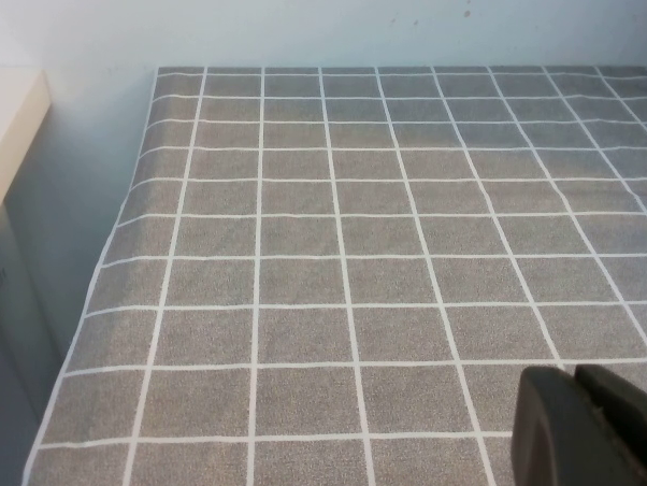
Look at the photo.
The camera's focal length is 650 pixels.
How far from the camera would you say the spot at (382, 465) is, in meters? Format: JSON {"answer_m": 0.276}
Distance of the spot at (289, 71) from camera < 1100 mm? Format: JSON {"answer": true}
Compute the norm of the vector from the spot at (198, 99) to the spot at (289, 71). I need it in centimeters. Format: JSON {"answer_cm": 9.5}
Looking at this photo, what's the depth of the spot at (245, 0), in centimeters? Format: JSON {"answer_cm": 55.3}
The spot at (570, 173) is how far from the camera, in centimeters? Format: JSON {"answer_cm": 46.4}
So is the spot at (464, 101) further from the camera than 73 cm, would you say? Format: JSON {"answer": false}
